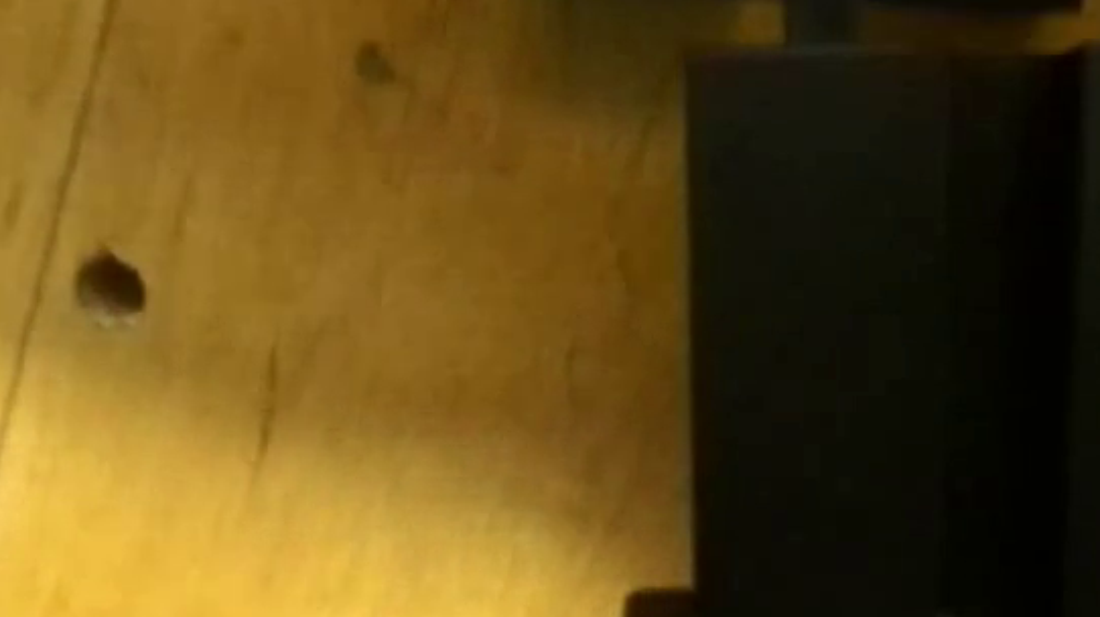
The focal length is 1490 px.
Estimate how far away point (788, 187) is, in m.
0.15
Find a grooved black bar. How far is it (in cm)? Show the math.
Position in the image: (818, 122)
Edge pixels: (695, 501), (942, 501)
Size in the image = 942 - 695 = 247 px
Actual size: about 2.6 cm
Distance = focal length * actual size / size in the image = 1490 * 2.6 / 247 = 15.7 cm
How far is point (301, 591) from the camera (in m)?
0.22
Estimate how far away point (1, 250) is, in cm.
20.0
